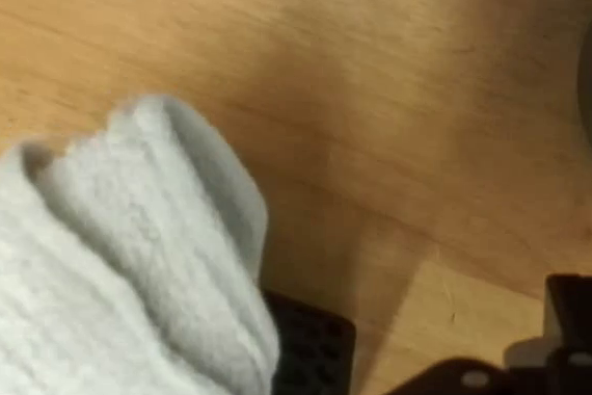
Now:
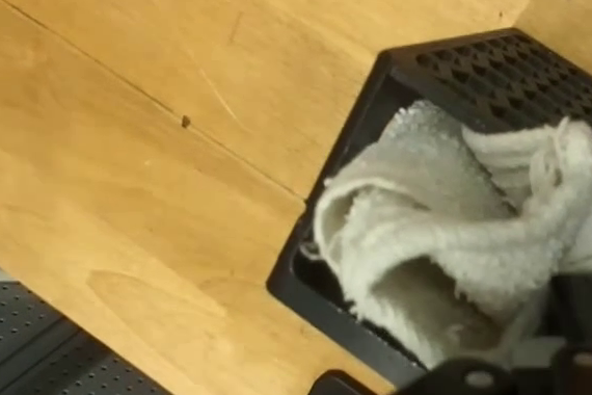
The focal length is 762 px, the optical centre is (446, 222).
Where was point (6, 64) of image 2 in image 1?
out of view
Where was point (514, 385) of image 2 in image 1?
on the gripper
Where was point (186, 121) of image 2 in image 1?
out of view
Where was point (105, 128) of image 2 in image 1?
out of view
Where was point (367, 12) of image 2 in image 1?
out of view
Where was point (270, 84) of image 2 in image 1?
out of view
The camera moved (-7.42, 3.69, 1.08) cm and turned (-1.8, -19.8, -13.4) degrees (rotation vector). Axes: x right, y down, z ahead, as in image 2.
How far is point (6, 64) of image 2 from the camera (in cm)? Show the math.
Match in image 1: out of view, so can't triangulate
Depth by eye ≈ 40.1 cm
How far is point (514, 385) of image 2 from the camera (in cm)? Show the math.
Match in image 1: it moves with the camera, so can't triangulate
Depth by eye ≈ 12.2 cm
